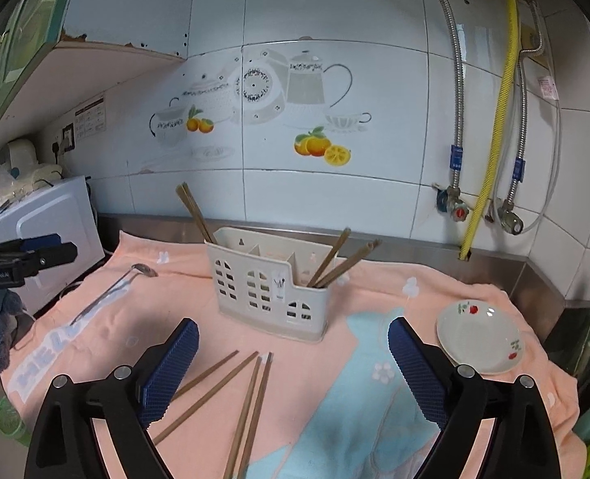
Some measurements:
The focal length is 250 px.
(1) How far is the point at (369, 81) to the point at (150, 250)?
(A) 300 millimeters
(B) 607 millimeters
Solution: (B)
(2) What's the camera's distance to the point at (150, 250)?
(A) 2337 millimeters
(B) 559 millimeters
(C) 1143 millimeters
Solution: (B)
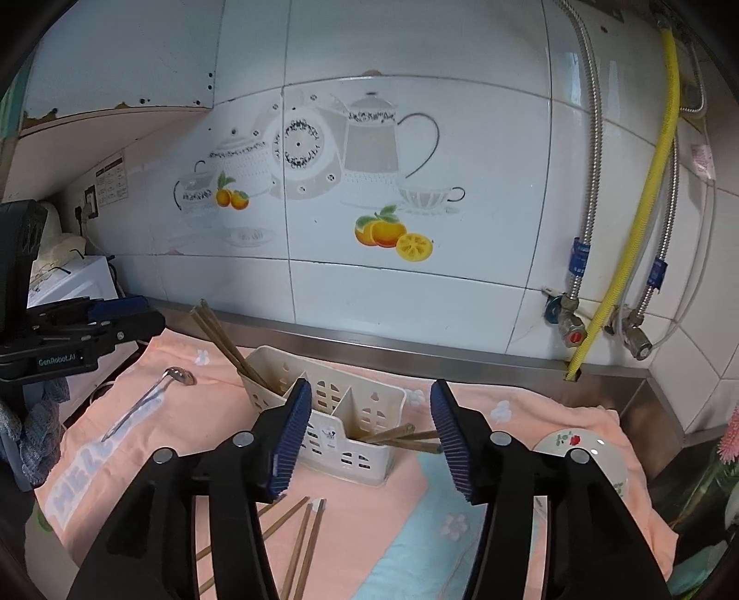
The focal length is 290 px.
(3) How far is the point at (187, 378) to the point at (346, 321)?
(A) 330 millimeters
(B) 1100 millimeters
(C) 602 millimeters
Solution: (A)
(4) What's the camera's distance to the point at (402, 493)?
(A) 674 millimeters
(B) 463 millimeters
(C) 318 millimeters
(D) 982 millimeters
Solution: (C)
